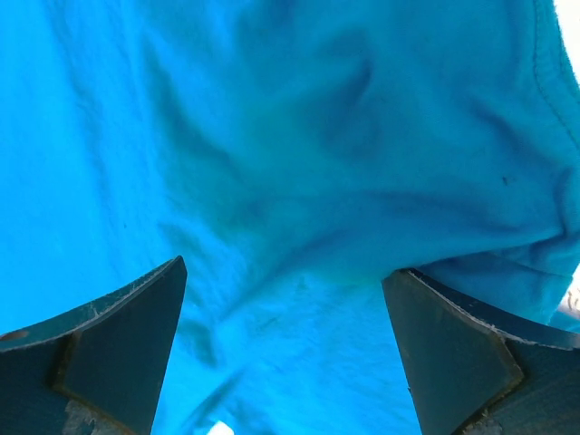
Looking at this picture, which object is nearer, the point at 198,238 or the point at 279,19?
the point at 279,19

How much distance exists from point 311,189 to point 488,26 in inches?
3.14

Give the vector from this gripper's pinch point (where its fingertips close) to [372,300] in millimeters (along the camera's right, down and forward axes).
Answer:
(39, 15, 7)

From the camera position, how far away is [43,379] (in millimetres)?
64

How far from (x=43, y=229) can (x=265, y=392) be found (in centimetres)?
17.1

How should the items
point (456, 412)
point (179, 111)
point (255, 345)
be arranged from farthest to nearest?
1. point (255, 345)
2. point (179, 111)
3. point (456, 412)

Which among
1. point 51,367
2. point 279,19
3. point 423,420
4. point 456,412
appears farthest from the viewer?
point 279,19

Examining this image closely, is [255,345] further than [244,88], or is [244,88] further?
[255,345]

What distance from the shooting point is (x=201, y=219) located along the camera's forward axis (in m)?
0.171

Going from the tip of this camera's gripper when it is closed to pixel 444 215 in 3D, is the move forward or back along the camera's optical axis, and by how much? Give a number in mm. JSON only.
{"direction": "back", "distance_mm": 20}

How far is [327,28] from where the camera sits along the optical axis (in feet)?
0.405

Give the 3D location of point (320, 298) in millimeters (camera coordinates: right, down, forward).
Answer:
(15, 37, 162)

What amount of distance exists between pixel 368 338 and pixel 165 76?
0.491 ft

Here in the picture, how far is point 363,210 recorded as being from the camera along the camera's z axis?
14.1 centimetres

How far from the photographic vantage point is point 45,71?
0.181m

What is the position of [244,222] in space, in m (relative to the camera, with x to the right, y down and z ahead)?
(-0.020, 0.002, 0.162)

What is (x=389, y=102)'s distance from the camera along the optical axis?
125mm

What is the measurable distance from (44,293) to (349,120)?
0.784 ft

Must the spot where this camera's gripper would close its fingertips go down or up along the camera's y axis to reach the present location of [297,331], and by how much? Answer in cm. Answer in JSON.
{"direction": "down", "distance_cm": 3.5}

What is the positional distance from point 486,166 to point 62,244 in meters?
0.235

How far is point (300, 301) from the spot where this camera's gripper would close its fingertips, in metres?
0.025

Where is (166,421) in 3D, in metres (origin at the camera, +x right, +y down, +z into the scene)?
(-0.081, 0.135, 0.232)

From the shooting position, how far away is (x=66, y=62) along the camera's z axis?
0.573 feet

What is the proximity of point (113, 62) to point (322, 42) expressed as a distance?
0.338ft

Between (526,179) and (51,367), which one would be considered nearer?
(51,367)

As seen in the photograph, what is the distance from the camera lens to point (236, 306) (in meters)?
0.180

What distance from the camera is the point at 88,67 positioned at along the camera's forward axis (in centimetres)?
17.1
